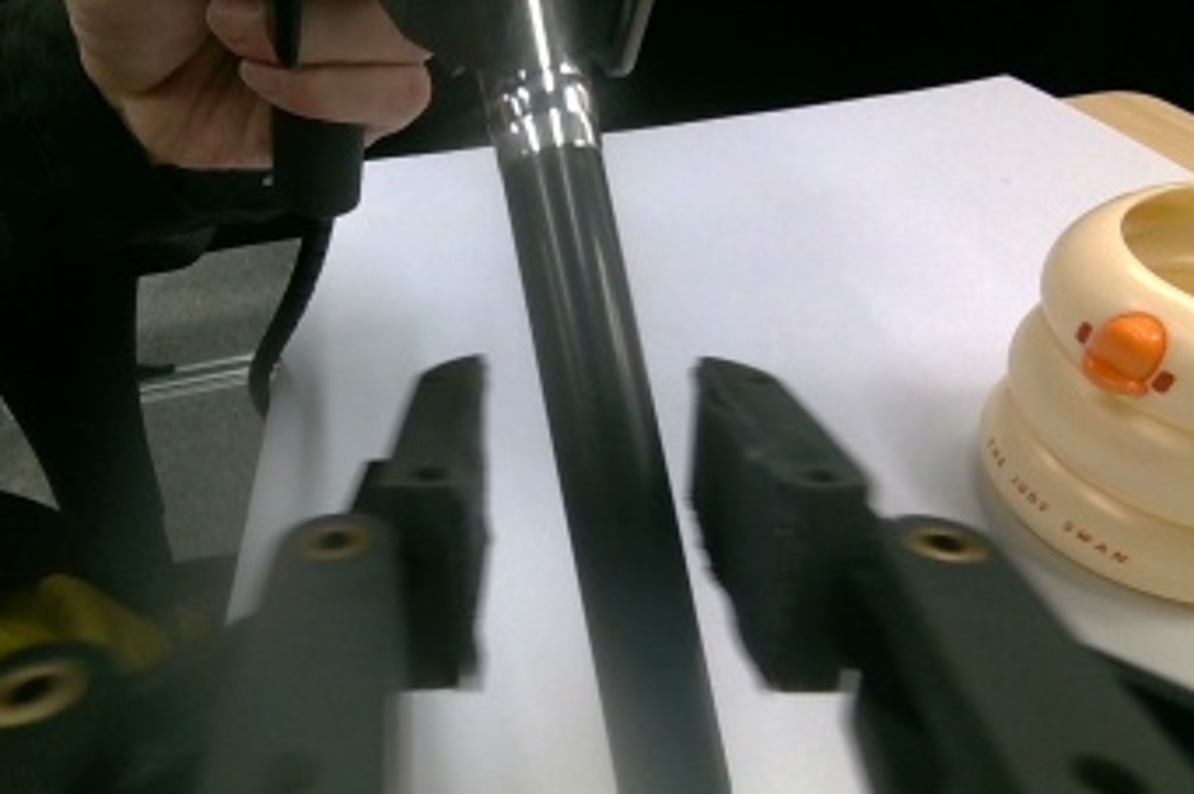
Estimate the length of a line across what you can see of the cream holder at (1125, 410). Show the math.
Actual span ~ 11.6 cm
Opposite edges: (1123, 197), (1123, 582)
Span in the image = 582 - 197 = 385 px
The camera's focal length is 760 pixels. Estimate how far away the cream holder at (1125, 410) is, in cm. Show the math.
Distance from the camera = focal length * actual span / span in the image = 760 * 11.6 / 385 = 22.9 cm
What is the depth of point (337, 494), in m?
0.303
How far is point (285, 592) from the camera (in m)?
0.066
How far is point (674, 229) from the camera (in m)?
0.429
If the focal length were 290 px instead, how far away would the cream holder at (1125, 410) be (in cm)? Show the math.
Distance from the camera = focal length * actual span / span in the image = 290 * 11.6 / 385 = 8.7 cm
